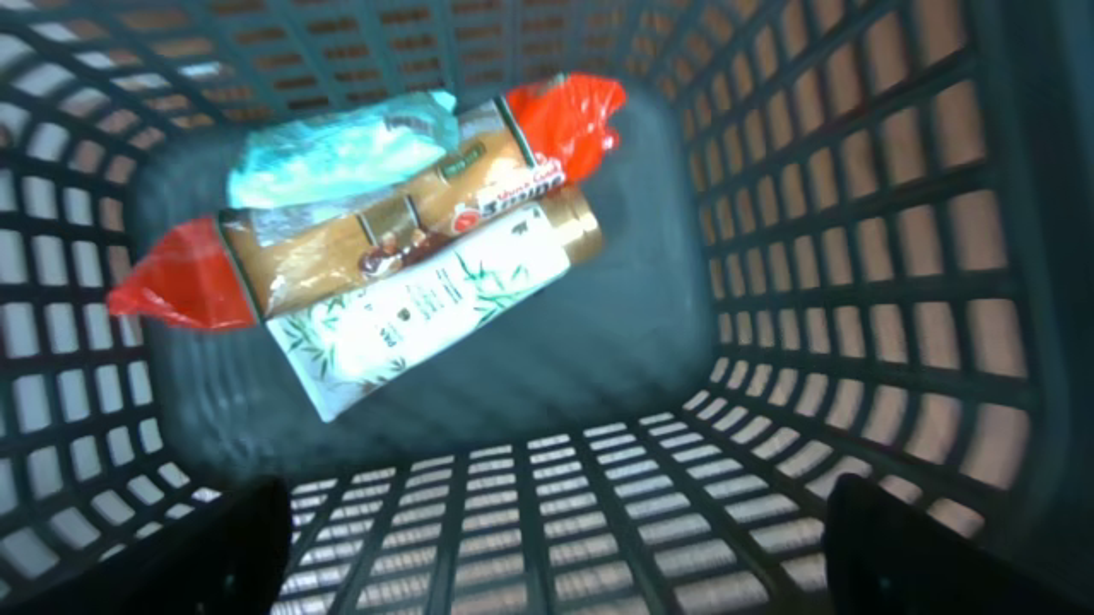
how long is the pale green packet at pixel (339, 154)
132 millimetres
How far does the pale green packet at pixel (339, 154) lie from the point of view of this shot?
311 millimetres
